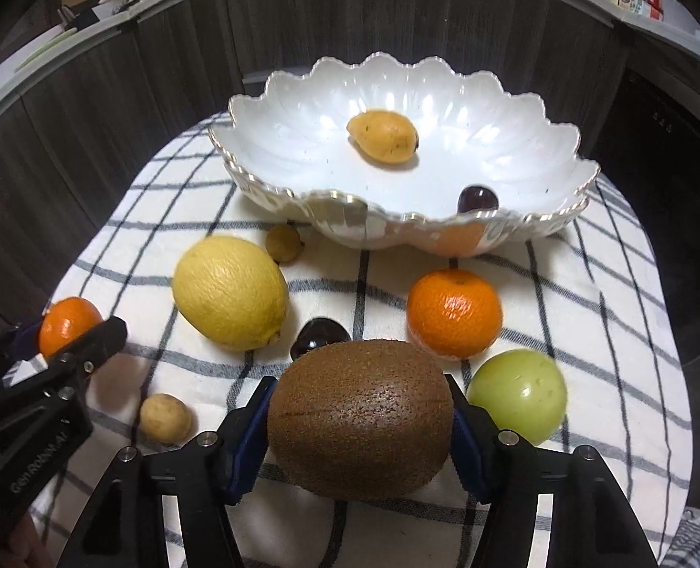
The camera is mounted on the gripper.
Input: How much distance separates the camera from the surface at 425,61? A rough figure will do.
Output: 256 mm.
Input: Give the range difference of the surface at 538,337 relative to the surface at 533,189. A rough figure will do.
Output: -44 mm.
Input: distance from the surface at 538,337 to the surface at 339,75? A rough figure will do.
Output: 308 mm.
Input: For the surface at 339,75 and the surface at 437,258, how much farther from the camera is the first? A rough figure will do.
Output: 78 mm.
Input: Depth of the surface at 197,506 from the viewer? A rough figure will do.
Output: 45 mm.
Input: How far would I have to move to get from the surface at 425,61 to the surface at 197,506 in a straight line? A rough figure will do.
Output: 389 mm.
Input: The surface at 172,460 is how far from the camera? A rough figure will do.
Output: 61 mm.
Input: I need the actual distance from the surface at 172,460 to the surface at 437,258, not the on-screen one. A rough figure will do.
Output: 175 mm.
